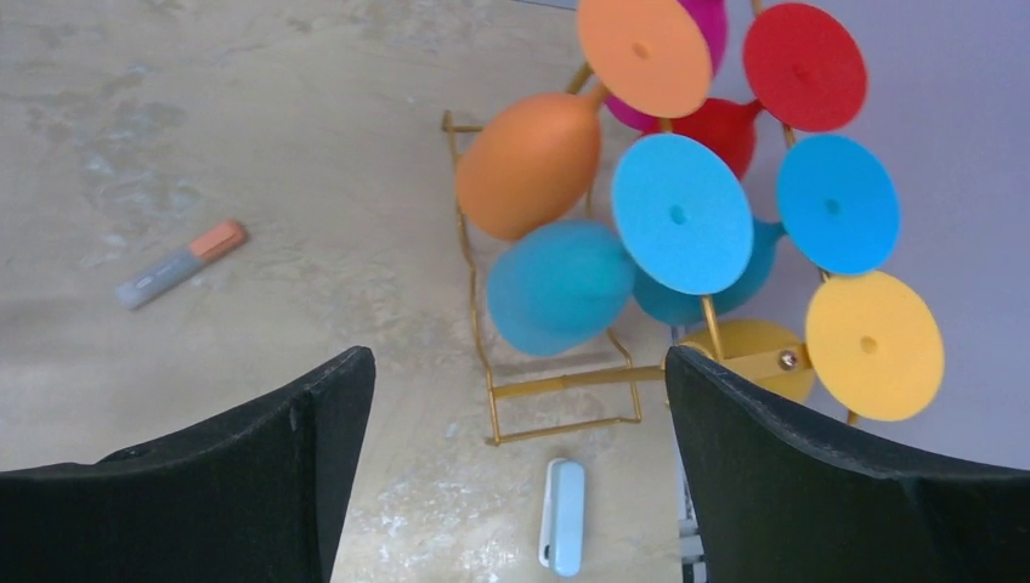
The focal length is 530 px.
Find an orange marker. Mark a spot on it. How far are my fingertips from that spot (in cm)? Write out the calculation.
Where the fingertips would meet: at (519, 354), depth ≈ 15.0 cm
Orange marker: at (194, 255), depth ≈ 47.7 cm
Forward = object depth - fingertip depth = 47.7 - 15.0 = 32.7 cm
Right of the fingertips ≈ -29.9 cm
Down from the fingertips ≈ -5.6 cm
Total distance = √(forward² + right² + down²) = √(32.7² + (-29.9)² + (-5.6)²) = 44.7 cm
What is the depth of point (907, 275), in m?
0.372
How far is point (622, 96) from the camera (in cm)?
22.5
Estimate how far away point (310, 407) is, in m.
0.104
